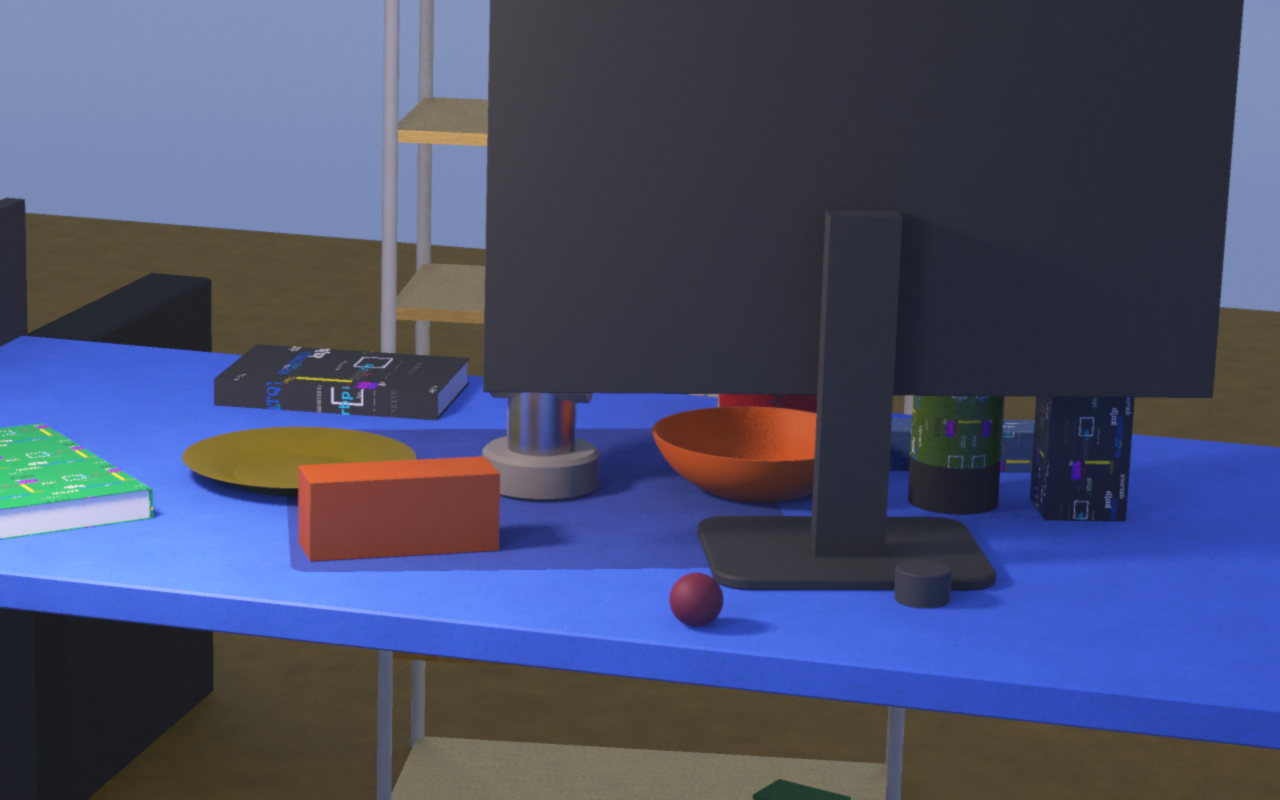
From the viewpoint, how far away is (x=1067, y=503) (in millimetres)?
2524

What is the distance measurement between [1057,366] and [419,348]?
1.65 metres

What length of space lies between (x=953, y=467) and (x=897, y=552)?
0.16 m

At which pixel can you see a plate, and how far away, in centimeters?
(283, 453), 263.9 centimeters

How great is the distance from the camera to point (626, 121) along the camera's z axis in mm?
2301

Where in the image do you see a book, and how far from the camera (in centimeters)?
(342, 382), 280.8 centimeters

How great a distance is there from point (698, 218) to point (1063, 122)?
11.38 inches

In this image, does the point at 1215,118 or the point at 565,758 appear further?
the point at 565,758

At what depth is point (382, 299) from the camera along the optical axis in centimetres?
362.4

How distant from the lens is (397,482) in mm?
2358

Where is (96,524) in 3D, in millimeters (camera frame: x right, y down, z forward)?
(-434, 99, 2432)

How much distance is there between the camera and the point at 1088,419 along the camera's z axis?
8.225 feet

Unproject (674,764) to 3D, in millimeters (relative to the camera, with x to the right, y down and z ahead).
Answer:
(45, 475, 3972)

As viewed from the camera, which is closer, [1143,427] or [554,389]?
[554,389]

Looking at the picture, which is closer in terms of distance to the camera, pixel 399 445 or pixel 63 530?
pixel 63 530

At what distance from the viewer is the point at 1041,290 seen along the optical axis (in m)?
2.36

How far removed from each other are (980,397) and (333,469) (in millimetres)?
541

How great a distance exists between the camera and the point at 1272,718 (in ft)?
6.88

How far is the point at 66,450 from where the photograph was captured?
255.3 cm
